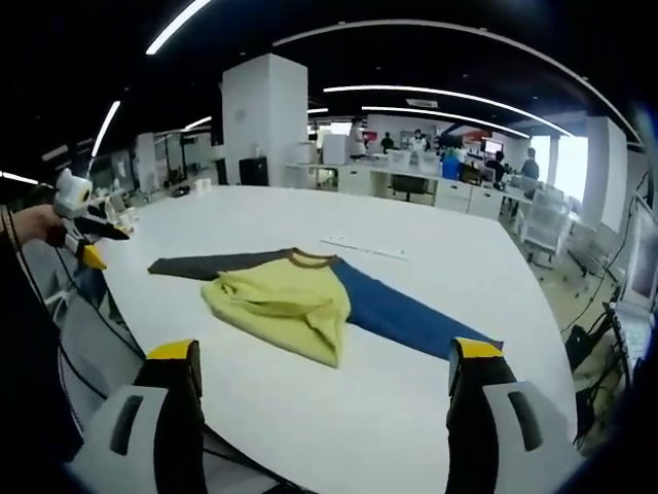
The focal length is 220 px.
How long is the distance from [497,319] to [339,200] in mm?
909

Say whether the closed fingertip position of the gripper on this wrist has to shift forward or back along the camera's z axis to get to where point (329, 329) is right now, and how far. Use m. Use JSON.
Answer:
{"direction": "forward", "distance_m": 0.232}

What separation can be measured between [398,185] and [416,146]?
9.287 feet

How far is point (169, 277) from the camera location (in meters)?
0.500

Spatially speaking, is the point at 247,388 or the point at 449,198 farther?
the point at 449,198

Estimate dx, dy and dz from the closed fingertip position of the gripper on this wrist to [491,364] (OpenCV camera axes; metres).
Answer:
(0.063, -0.004, -0.063)

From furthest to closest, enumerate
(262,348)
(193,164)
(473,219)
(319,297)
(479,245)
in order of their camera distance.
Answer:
(193,164) → (473,219) → (479,245) → (319,297) → (262,348)

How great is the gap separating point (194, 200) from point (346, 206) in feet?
3.387

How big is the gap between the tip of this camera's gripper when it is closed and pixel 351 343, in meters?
0.243

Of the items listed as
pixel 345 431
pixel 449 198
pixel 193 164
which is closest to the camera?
pixel 345 431

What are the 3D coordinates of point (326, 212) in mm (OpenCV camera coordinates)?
(8, -153, 931)

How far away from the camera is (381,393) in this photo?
0.833ft

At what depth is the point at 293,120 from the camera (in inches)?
116.28

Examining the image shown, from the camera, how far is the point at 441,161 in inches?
82.02

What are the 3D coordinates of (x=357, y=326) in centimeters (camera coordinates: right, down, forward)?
(6.0, 14.3, 37.7)

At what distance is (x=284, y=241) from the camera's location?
0.690 metres

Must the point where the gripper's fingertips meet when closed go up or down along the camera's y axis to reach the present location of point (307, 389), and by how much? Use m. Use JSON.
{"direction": "down", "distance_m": 0.148}

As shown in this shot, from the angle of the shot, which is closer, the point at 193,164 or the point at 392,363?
the point at 392,363

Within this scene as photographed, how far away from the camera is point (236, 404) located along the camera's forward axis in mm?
232

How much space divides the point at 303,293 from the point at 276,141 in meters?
2.896

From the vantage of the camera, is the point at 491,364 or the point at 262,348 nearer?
the point at 491,364

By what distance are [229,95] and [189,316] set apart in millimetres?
3648

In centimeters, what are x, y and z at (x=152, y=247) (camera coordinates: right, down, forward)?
(-67.3, -0.2, 66.0)

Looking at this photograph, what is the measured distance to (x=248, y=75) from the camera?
7.744 feet

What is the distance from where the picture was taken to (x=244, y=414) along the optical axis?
0.724 feet

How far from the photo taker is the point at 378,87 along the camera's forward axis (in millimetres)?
3902

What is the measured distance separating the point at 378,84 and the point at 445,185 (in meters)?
3.513
